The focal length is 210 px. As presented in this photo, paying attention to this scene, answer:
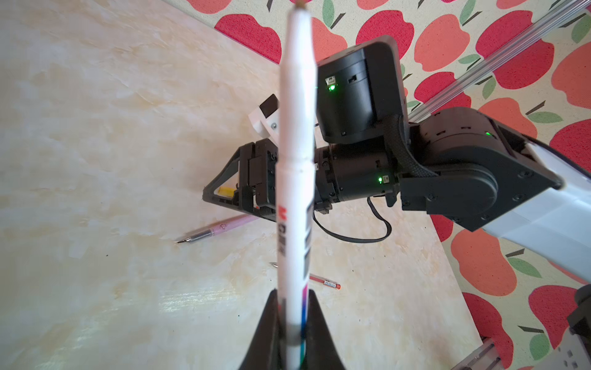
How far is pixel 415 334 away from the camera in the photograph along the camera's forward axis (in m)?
0.431

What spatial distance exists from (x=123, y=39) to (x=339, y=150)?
0.396m

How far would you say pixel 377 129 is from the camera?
0.159 meters

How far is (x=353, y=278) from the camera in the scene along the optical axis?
0.399 meters

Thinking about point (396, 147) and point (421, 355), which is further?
point (421, 355)

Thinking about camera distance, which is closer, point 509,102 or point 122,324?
point 122,324

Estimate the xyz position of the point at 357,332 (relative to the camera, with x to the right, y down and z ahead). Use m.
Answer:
(0.115, 0.243, 0.354)

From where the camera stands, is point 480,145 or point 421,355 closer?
point 480,145

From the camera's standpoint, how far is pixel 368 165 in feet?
0.590

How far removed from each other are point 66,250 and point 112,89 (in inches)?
8.18

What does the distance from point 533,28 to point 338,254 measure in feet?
2.843

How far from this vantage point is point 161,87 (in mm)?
337

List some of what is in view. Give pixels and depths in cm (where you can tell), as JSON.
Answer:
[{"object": "white pen", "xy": [295, 160]}, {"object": "yellow pen cap", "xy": [226, 191]}, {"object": "pink pen", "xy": [217, 229], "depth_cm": 28.4}, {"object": "red pen", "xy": [322, 281], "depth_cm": 35.2}]

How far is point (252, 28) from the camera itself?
0.527m

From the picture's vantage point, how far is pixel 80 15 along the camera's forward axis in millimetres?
311

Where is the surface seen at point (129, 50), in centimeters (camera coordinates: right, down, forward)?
(-26.0, -19.7, 33.4)

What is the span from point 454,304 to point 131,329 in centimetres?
73.5

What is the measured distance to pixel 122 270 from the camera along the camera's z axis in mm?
220
